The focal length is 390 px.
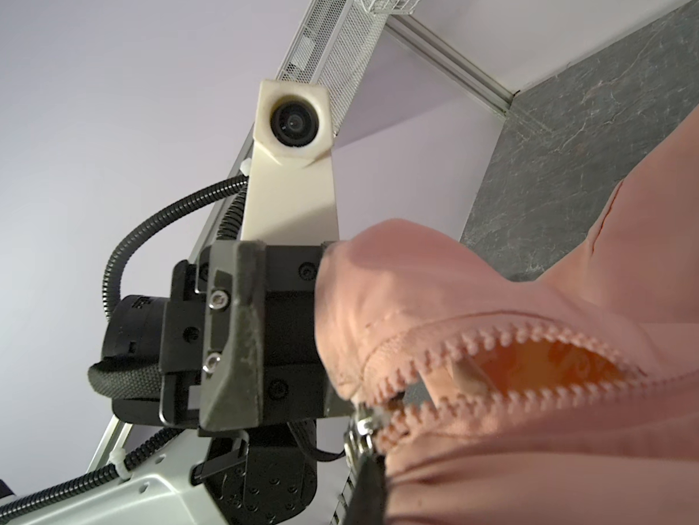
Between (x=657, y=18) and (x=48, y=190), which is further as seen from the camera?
(x=48, y=190)

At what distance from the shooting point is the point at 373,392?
0.098 metres

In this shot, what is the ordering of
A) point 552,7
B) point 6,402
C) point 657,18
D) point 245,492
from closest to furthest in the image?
point 245,492
point 657,18
point 552,7
point 6,402

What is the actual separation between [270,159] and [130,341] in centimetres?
12.7

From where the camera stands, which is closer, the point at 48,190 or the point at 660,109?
the point at 660,109

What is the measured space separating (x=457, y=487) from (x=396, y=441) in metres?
0.016

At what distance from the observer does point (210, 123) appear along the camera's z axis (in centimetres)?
63.7

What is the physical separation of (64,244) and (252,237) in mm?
544

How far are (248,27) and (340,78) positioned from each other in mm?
228

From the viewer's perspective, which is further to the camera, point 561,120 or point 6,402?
point 6,402

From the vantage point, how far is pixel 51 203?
1.945 ft

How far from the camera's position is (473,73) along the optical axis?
73.0 cm

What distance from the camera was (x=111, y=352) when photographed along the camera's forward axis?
22.9 cm

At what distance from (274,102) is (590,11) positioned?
563 mm

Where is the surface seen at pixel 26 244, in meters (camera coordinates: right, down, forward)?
(-0.444, -0.024, 0.587)

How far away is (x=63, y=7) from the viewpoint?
592 millimetres

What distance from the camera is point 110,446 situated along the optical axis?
0.600m

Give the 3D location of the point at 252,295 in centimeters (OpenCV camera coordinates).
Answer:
(-3.4, 1.1, 14.6)

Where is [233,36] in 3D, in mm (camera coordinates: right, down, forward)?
(-184, -343, 644)

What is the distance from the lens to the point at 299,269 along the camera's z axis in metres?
0.165

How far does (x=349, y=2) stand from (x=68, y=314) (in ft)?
1.878

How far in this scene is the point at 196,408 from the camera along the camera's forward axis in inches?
6.68

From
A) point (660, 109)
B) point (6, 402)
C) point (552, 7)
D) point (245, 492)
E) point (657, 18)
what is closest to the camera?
point (245, 492)
